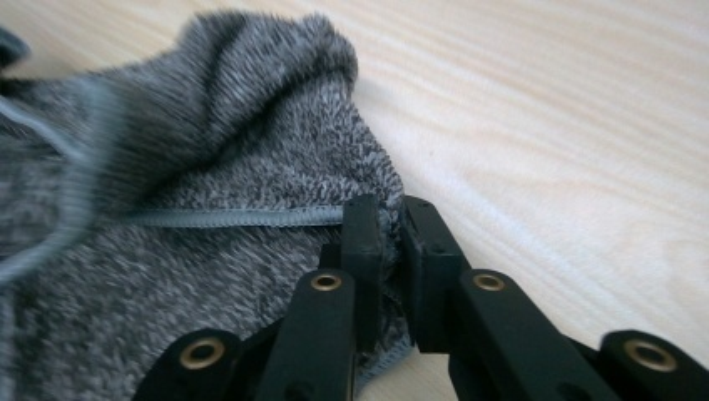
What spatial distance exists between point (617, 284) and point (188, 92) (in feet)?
0.55

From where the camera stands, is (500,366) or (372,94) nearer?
(500,366)

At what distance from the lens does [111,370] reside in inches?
3.96

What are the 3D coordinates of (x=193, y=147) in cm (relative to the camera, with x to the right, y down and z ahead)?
(-5.8, -1.9, 13.1)

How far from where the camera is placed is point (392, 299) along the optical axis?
9.8 centimetres

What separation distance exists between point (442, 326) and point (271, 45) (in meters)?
0.12

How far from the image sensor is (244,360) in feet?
0.20

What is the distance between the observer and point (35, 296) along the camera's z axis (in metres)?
0.12

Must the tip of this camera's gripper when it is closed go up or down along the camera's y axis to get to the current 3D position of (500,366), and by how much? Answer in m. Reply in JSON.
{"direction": "down", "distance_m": 0.017}

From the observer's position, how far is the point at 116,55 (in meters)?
0.20

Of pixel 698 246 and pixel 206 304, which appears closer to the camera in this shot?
pixel 206 304

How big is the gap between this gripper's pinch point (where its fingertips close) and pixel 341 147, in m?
0.04

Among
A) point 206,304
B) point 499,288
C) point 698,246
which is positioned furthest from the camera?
point 698,246

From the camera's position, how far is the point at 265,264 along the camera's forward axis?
114 mm

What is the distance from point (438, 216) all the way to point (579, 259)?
0.242ft

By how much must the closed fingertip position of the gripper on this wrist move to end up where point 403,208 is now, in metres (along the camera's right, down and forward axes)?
(0.006, -0.004, -0.007)

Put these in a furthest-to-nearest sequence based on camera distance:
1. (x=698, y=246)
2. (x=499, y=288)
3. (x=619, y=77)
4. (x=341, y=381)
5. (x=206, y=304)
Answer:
(x=619, y=77) > (x=698, y=246) > (x=206, y=304) > (x=499, y=288) > (x=341, y=381)

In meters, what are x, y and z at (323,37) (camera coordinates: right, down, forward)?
(-0.012, -0.067, 0.148)

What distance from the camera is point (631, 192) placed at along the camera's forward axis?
140 millimetres

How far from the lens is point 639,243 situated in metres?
0.13

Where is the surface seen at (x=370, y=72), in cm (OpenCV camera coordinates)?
(0.8, -6.2, 17.6)

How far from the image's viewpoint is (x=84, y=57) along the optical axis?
0.20 m

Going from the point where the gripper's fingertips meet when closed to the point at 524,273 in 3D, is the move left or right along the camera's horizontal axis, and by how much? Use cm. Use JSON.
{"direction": "right", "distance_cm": 5.3}

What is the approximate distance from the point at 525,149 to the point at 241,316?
0.13 metres

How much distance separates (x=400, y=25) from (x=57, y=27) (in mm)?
200

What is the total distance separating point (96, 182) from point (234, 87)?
56mm
